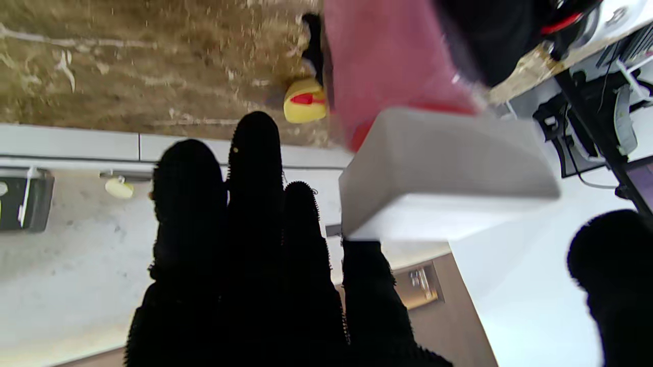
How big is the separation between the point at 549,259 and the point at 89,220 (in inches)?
74.81

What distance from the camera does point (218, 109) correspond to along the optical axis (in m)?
0.492

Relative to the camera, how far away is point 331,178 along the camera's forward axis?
2.774 ft

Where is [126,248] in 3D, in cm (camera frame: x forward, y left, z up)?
(50.8, 34.9, -12.2)

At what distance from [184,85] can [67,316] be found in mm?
402

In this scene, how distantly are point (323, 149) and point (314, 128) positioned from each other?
0.174 metres

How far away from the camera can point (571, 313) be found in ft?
4.231

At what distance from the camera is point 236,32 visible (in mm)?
352

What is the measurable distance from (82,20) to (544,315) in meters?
1.888

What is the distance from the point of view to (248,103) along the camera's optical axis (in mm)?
496

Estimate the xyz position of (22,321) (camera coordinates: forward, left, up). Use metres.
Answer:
(0.397, 0.431, -0.204)

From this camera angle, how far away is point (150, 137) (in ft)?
1.756

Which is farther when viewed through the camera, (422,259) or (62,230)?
(422,259)

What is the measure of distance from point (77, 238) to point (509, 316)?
1.753 meters

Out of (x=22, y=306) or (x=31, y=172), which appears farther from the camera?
(x=31, y=172)

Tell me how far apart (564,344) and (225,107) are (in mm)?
1752

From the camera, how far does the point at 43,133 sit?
0.452 metres

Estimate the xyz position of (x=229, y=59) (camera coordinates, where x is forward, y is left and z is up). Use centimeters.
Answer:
(39.1, 12.3, 17.3)

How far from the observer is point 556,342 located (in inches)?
50.21

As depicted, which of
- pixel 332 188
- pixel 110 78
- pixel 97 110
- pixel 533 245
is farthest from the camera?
pixel 533 245

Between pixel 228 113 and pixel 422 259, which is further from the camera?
pixel 422 259

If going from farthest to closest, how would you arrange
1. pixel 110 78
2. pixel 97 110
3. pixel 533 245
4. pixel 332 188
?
pixel 533 245
pixel 332 188
pixel 97 110
pixel 110 78

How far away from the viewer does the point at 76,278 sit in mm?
452
